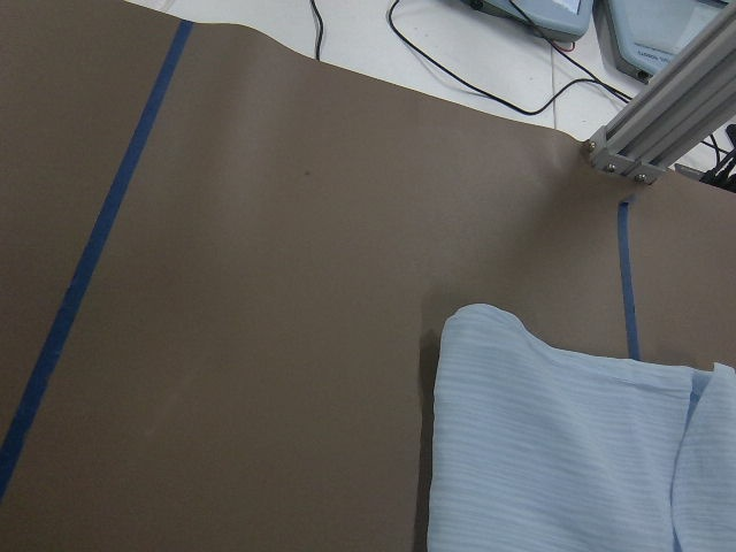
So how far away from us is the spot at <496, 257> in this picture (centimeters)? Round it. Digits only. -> 42
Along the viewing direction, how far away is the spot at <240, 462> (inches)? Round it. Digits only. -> 12
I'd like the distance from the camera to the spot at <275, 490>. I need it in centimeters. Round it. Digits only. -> 31
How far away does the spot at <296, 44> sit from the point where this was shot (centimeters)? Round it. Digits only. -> 60
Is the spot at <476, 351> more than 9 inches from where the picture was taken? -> yes
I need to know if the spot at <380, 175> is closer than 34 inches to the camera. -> yes
